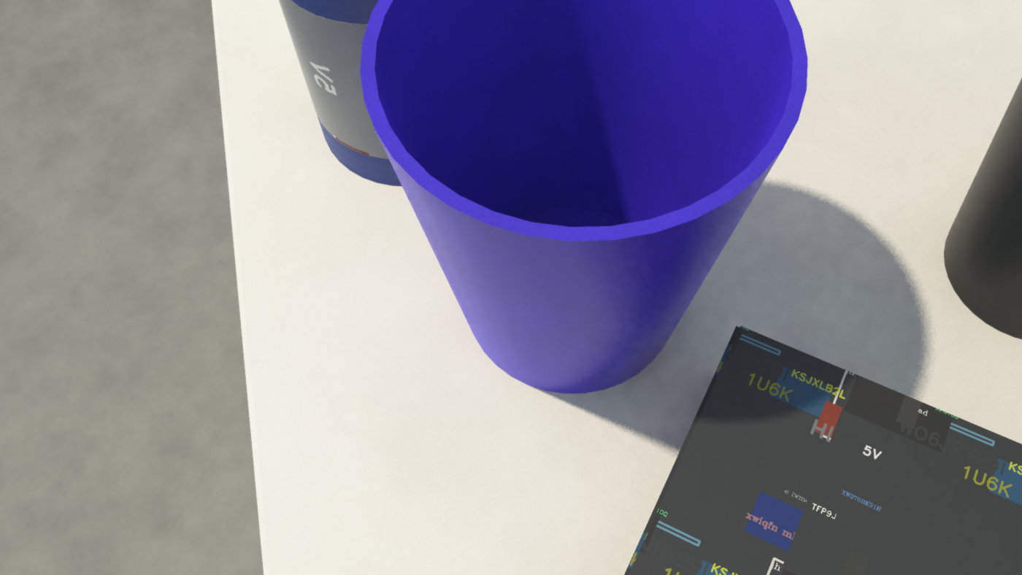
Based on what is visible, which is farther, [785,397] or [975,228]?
[975,228]

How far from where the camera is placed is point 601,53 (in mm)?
255

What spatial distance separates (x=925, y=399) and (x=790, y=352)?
5.7 centimetres

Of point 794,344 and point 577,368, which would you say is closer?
point 577,368

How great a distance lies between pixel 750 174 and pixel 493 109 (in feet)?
0.314

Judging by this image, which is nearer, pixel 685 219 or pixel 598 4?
pixel 685 219

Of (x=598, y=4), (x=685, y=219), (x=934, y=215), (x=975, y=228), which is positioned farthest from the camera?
(x=934, y=215)

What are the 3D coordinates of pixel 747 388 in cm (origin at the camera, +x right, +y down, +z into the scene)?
(5.8, 2.5, 24.4)

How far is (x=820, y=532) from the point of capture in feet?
0.744

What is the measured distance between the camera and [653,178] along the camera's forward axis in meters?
0.280

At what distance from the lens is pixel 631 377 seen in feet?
0.927

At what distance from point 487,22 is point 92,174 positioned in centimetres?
94.1

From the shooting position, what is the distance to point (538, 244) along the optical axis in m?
0.184

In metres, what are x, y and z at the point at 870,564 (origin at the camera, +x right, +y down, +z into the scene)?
(0.081, 0.063, 0.223)

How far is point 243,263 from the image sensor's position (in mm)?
305

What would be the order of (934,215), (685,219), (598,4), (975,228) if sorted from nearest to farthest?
(685,219)
(598,4)
(975,228)
(934,215)

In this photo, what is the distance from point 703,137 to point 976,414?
4.40 inches

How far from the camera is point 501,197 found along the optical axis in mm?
291

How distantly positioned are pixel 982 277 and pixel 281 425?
0.201 metres

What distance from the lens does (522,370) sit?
27.0 cm

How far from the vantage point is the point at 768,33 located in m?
0.210

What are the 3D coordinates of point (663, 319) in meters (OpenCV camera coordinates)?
(0.037, 0.008, 0.240)

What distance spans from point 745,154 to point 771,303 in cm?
8.1
